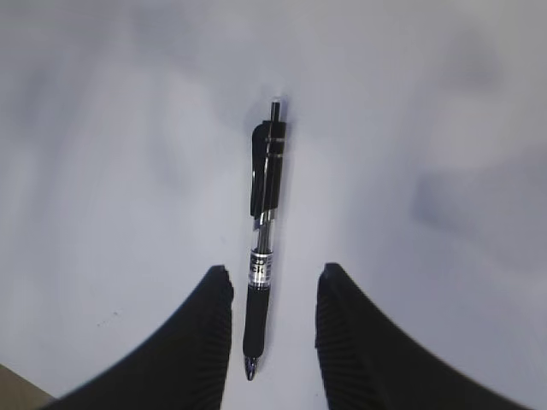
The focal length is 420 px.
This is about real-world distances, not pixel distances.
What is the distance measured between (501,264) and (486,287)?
1.3 cm

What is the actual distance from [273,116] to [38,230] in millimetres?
157

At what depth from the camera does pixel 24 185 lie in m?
0.243

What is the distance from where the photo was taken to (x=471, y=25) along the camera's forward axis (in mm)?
185

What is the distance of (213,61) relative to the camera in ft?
0.682

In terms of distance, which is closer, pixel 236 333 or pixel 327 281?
pixel 327 281

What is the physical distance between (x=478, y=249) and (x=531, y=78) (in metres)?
0.081

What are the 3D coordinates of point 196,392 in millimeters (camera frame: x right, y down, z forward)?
(-13, 34, 70)

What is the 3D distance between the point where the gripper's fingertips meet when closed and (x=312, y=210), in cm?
9.4

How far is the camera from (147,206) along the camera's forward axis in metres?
0.230

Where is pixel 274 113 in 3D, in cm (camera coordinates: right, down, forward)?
(0.0, -3.6, 19.9)

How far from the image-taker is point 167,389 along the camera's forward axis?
0.063 m

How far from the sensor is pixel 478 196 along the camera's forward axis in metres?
0.197

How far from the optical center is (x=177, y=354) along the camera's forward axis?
7.4 centimetres

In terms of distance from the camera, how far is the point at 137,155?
0.740ft

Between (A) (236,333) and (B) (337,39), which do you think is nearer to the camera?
(B) (337,39)

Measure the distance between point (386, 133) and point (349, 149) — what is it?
0.019 m

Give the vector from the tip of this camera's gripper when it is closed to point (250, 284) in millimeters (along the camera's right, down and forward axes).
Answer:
(-11, 24, 94)

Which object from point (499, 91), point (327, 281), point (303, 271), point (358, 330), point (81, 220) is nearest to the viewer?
point (358, 330)

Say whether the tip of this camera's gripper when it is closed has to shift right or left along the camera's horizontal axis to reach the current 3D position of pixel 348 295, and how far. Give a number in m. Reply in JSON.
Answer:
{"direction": "right", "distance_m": 0.018}

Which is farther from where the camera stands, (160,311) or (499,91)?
(160,311)

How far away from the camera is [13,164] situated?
242 millimetres

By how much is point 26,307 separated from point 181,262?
109 mm

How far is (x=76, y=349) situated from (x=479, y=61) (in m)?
0.273

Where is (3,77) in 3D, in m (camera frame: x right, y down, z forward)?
(-0.149, -0.061, 0.232)

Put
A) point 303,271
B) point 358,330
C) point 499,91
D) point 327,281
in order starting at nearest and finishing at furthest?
point 358,330 → point 327,281 → point 499,91 → point 303,271

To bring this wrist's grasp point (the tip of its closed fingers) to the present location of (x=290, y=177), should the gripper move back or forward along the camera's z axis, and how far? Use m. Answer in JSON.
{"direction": "forward", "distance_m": 0.090}
